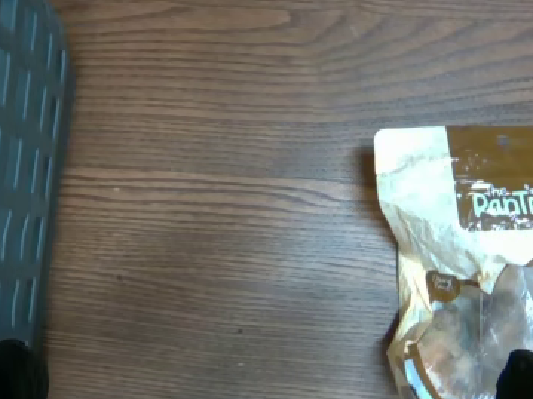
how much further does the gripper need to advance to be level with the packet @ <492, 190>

178 mm

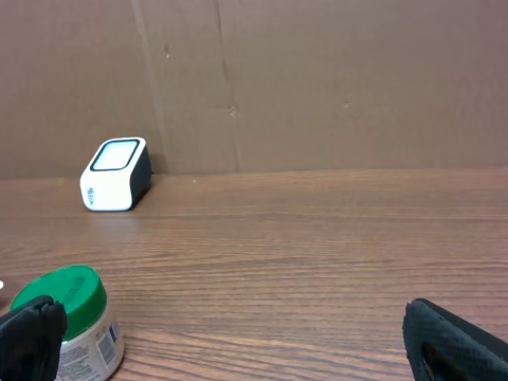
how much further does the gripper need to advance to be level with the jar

115 mm

